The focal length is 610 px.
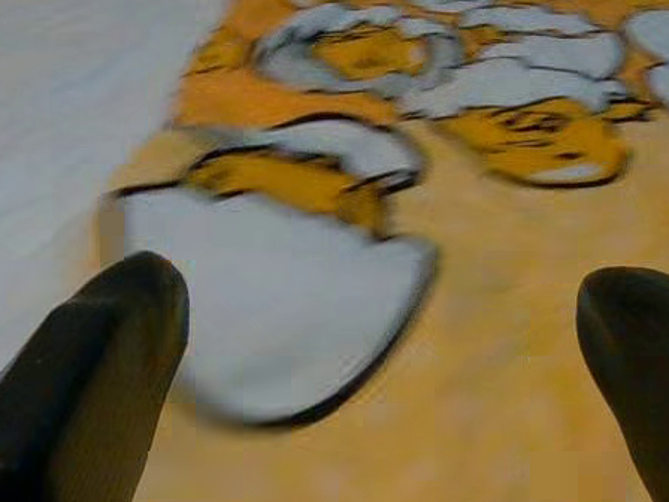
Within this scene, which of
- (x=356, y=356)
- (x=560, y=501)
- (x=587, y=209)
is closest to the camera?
(x=560, y=501)

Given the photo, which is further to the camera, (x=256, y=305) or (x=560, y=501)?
(x=256, y=305)

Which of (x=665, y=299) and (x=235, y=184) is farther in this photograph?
(x=235, y=184)

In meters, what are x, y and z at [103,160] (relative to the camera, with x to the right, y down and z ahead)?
(-0.146, -0.057, 0.382)

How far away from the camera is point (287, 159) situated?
315 millimetres

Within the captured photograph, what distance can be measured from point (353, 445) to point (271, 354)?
0.048 metres

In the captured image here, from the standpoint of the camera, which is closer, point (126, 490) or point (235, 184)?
point (126, 490)

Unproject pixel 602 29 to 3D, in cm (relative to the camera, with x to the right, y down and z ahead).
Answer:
(24.8, -20.6, 55.0)

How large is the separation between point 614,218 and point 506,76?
21.6 cm

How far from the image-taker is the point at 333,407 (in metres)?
0.216

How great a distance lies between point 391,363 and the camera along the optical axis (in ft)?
0.747

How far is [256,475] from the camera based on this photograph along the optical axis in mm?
199

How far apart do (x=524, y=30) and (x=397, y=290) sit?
1.307 feet

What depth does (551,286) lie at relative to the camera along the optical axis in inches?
9.66

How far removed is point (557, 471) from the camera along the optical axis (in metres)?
0.197

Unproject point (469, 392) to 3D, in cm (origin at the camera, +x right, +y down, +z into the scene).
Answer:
(4.8, 5.0, 21.6)

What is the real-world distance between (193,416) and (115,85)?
0.345m

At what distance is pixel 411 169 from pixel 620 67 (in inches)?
9.80

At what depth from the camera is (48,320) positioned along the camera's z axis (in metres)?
0.074

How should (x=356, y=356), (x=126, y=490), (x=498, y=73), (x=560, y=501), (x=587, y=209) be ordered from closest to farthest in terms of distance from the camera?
1. (x=126, y=490)
2. (x=560, y=501)
3. (x=356, y=356)
4. (x=587, y=209)
5. (x=498, y=73)

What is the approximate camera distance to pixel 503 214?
28.3cm

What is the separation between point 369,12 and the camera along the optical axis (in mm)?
577

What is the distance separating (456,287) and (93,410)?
201 millimetres
